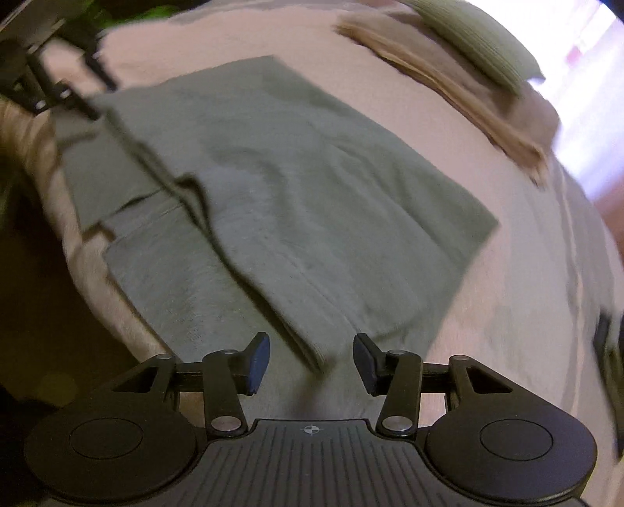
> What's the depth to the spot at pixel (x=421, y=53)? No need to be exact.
22 in
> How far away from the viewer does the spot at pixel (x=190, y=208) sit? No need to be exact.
8 in
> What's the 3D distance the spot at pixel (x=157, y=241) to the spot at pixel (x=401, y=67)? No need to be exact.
30 in
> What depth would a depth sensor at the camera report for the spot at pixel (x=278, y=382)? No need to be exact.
6 in
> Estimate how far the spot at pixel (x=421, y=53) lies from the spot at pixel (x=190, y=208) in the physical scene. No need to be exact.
30 in
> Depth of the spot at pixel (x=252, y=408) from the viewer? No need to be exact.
5 in
